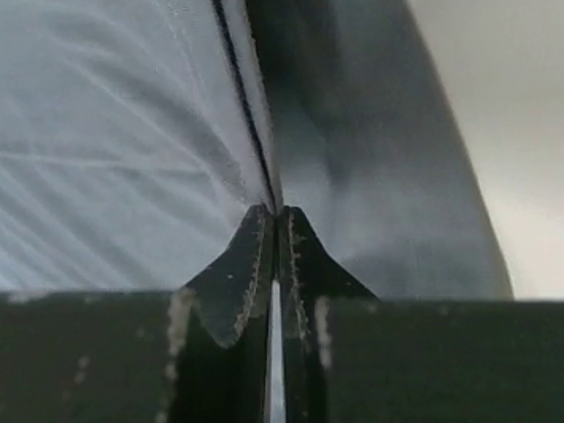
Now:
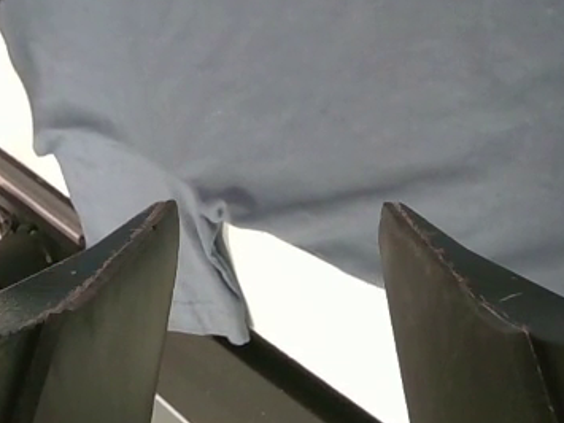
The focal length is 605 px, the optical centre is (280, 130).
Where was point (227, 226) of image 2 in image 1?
hidden
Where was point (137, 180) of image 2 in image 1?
hidden
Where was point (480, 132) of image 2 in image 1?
hidden
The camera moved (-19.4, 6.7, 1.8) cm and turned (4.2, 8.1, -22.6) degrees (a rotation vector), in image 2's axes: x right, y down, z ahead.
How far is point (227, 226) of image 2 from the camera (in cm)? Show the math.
In image 1: hidden, so can't triangulate
Depth by eye ≈ 43.4 cm
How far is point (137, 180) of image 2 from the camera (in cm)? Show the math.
In image 1: hidden, so can't triangulate
Depth by eye ≈ 48.4 cm
